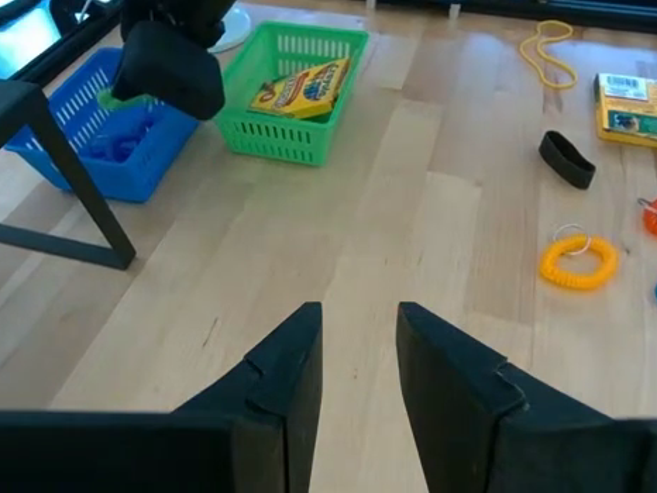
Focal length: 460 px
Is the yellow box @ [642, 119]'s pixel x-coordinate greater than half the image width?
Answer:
Yes
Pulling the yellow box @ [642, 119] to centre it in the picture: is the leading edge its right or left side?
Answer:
Left
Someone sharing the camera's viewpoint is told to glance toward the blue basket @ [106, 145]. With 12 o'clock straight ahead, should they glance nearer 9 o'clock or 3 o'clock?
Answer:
9 o'clock
